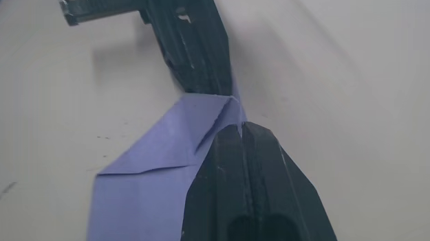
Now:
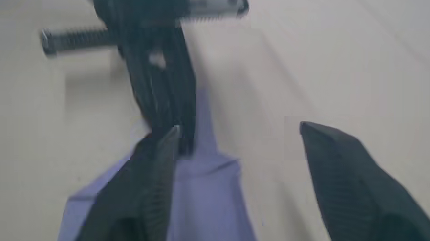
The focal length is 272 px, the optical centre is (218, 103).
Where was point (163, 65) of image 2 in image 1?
[192, 26]
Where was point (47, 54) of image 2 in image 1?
[70, 26]
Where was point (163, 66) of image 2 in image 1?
[193, 27]
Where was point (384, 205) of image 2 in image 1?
on the gripper
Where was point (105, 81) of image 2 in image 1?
[132, 51]
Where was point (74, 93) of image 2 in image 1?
[102, 65]
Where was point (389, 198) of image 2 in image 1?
on the gripper
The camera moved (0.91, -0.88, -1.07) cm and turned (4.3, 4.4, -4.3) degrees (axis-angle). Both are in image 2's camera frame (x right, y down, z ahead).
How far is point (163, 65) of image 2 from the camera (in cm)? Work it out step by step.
In image 1: (192, 26)
Lens distortion: small
With the camera's turn undone = (192, 26) rotated by (-4.3, -4.4, 4.3) degrees = (176, 45)
Parallax in y = 45 - 65 = -20 px
Pixels from centre = 45 - 103 = -58 px
Depth = (focal length * move down - pixels from centre * move ahead) / parallax = (272 * (-0.88) - (-58) * (-1.07)) / (-20) = (-239.36 - 62.06) / (-20) = -301.42 / (-20) = 15.1 cm
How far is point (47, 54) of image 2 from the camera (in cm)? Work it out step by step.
In image 1: (70, 26)
Lens distortion: small
With the camera's turn undone = (70, 26) rotated by (-4.3, -4.4, 4.3) degrees = (51, 33)
Parallax in y = 33 - 54 = -21 px
Pixels from centre = 33 - 103 = -70 px
Depth = (focal length * move down - pixels from centre * move ahead) / parallax = (272 * (-0.88) - (-70) * (-1.07)) / (-21) = (-239.36 - 74.9) / (-21) = -314.26 / (-21) = 15.0 cm
